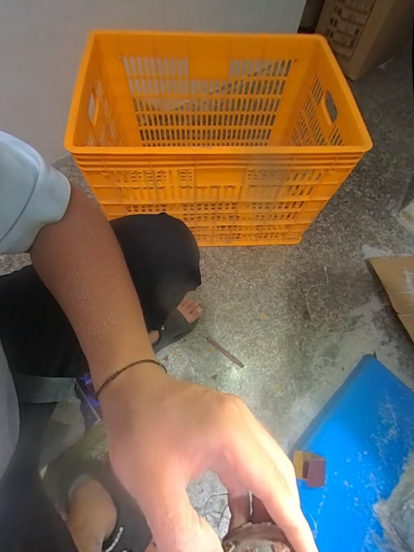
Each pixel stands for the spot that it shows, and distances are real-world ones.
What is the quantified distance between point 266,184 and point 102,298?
0.558 meters

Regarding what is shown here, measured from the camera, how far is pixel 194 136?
3.462 feet

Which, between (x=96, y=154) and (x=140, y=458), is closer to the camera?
(x=140, y=458)

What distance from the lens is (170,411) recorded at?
0.481 ft

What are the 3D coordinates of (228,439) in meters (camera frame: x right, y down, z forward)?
(0.012, 0.090, 0.136)

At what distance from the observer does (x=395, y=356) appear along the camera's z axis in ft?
2.538

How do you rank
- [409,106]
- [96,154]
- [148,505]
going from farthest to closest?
[409,106] > [96,154] > [148,505]

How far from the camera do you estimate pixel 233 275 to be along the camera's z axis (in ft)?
2.823

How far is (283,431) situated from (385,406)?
0.279 metres

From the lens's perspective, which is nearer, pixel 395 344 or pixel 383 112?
pixel 395 344

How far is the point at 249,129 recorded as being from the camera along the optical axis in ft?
3.225

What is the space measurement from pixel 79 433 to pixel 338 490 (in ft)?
2.027

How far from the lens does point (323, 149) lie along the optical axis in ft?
1.778

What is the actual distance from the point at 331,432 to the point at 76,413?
621mm

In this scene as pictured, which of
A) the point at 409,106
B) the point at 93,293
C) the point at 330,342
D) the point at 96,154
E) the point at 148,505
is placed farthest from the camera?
the point at 409,106

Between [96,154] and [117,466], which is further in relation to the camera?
[96,154]

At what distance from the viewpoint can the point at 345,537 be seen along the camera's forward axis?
56.5cm

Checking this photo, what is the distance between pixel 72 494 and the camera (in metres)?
0.553

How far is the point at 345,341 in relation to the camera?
78.3 cm

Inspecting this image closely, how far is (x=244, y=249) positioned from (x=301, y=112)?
50.4 cm

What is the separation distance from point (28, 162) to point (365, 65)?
173.6cm

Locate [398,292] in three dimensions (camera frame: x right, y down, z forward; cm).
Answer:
(64.1, 5.4, 83.0)

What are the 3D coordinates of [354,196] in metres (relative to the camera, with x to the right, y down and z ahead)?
(0.603, -0.327, 1.016)
